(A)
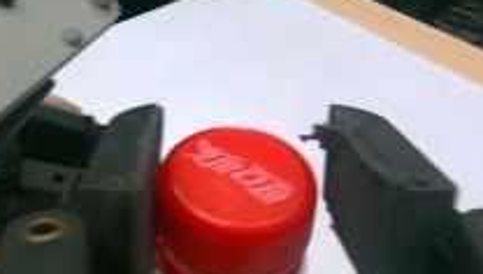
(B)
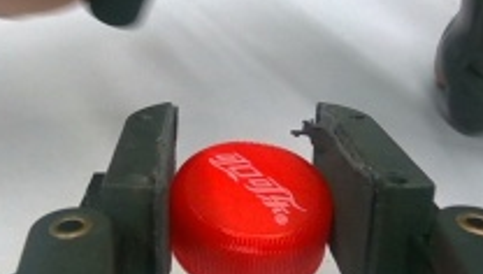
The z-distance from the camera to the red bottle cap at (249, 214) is nine centimetres.
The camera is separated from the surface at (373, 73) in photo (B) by twenty-four centimetres.
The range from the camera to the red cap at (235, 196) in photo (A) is eight centimetres.
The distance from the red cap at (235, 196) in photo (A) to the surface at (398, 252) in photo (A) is three centimetres.
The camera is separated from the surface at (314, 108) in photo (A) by forty-four centimetres.
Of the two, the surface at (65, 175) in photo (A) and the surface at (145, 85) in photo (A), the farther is the surface at (145, 85) in photo (A).
